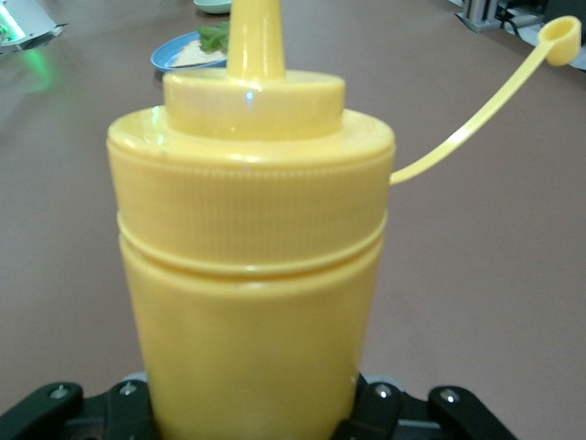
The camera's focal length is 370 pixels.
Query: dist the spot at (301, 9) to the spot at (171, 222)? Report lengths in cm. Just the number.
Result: 89.7
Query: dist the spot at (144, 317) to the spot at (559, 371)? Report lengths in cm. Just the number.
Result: 25.8
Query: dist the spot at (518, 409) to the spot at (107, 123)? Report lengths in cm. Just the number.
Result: 60.1
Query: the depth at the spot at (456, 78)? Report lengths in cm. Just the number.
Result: 51.1
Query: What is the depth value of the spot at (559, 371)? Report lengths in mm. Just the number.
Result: 226
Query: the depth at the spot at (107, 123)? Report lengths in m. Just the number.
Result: 0.558
